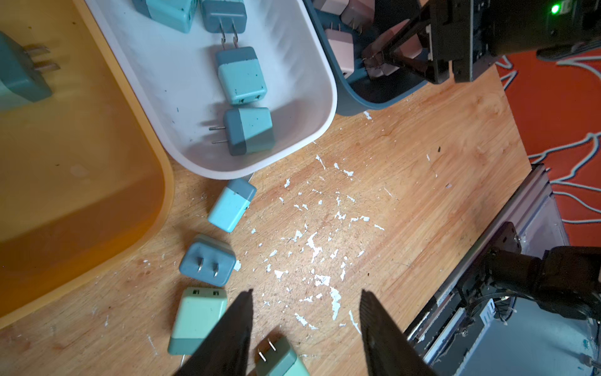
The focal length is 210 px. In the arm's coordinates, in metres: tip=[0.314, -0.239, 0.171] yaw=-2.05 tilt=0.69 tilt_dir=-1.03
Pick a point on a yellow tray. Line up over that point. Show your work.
Yellow tray: at (81, 162)
Where the gripper would land: (249, 244)
Offset right in the image ≈ -0.145 m
Offset up in the image ≈ 0.075 m
Image right, in the arm's axes = (cos(yaw), sin(yaw)) = (cos(-2.05), sin(-2.05)) = (-0.461, -0.887)
Image up, in the arm's axes = (-sin(yaw), cos(yaw)) = (0.887, -0.461)
Move = offset right · image right + offset up · image up = -0.145 · (-0.461, -0.887) + 0.075 · (0.887, -0.461) = (0.133, 0.094) m
Goal = tip + move = (0.314, -0.239) + (0.133, 0.094) = (0.447, -0.145) m
Length of the move = √(0.133² + 0.094²) = 0.163 m
Lined up to begin with (within 0.02 m)? 0.163 ≥ 0.02, so no
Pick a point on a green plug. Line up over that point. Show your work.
Green plug: at (281, 360)
Where the gripper would land: (249, 244)
Offset right in the image ≈ 0.029 m
Offset up in the image ≈ -0.106 m
Image right, in the arm's axes = (cos(yaw), sin(yaw)) = (cos(-2.05), sin(-2.05)) = (-0.461, -0.887)
Image up, in the arm's axes = (-sin(yaw), cos(yaw)) = (0.887, -0.461)
Move = offset right · image right + offset up · image up = 0.029 · (-0.461, -0.887) + (-0.106) · (0.887, -0.461) = (-0.107, 0.023) m
Goal = tip + move = (0.314, -0.239) + (-0.107, 0.023) = (0.207, -0.216) m
Length of the move = √((-0.107)² + 0.023²) = 0.109 m
Lined up to begin with (within 0.02 m)? 0.109 ≥ 0.02, so no
